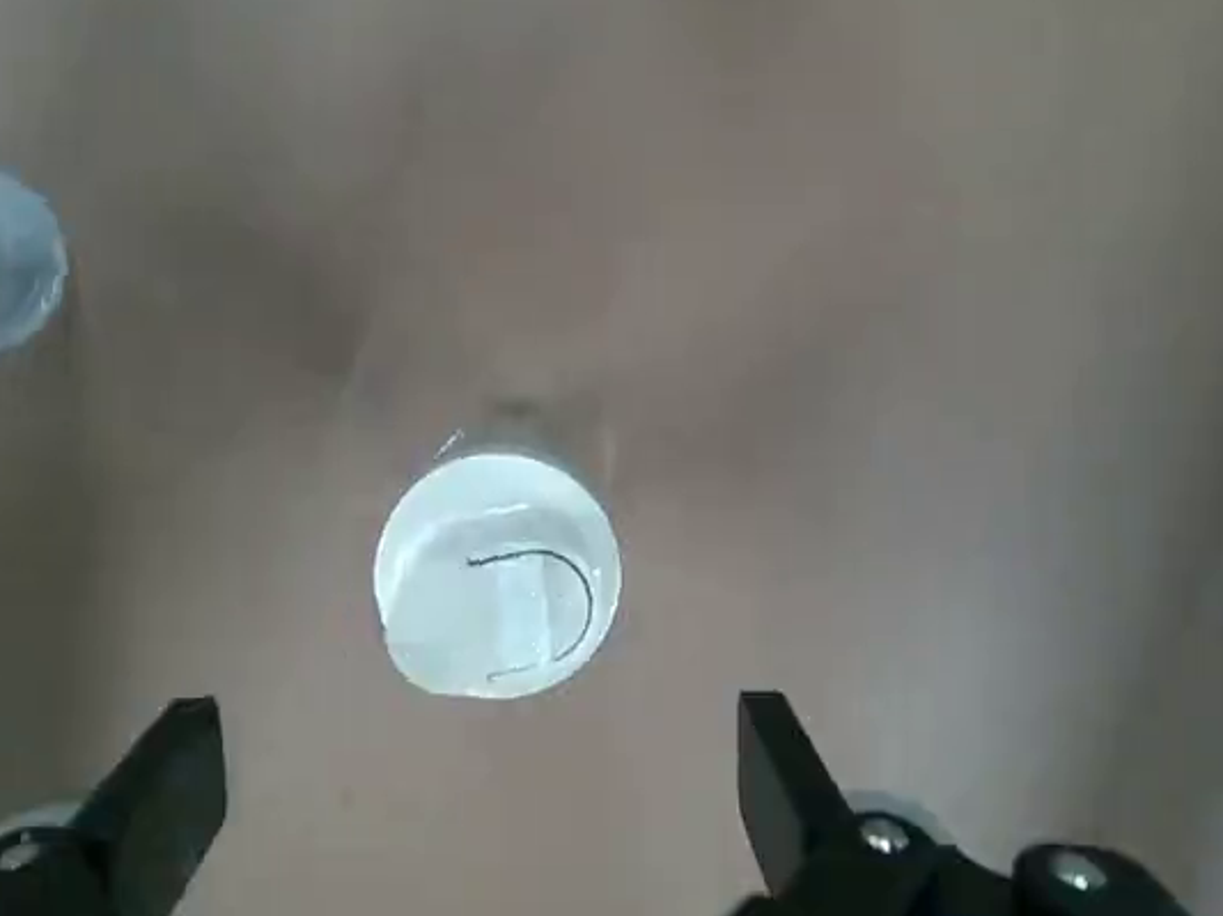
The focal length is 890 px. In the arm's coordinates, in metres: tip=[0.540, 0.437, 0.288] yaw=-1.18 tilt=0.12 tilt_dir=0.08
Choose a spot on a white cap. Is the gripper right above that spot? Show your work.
White cap: pixel (492, 598)
Going straight down, the gripper lands at: (491, 657)
Offset right in the image ~ 0.000 m
Offset up in the image ~ 0.012 m
Image right, in the arm's axes = (cos(yaw), sin(yaw)) = (cos(-1.18), sin(-1.18)) = (0.381, -0.925)
Image up, in the arm's axes = (-sin(yaw), cos(yaw)) = (0.925, 0.381)
Move = offset right * image right + offset up * image up = 0.000 * (0.381, -0.925) + 0.012 * (0.925, 0.381) = (0.011, 0.005) m
Target = tip + move = (0.540, 0.437) + (0.011, 0.005) = (0.551, 0.442) m
Distance to move = sqrt(0.011**2 + 0.005**2) = 0.012 m
Lined up (within 0.02 m)? 0.012 < 0.02, so yes
